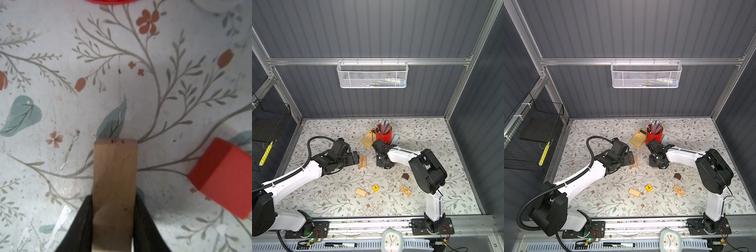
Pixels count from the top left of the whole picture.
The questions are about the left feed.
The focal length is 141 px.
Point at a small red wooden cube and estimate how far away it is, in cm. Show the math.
Position in the image: (233, 177)
Edges: (216, 202), (249, 155)
Apparent span = √((249 − 216)² + (202 − 155)²) = 57 px
Physical span ≈ 3.0 cm
Distance = focal length × physical span / apparent span = 141 × 3.0 / 57 = 7.4 cm
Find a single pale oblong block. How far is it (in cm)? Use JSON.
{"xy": [115, 166], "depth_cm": 7.8}
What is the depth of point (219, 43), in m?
0.079
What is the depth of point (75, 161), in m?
0.095
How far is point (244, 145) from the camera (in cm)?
8.6
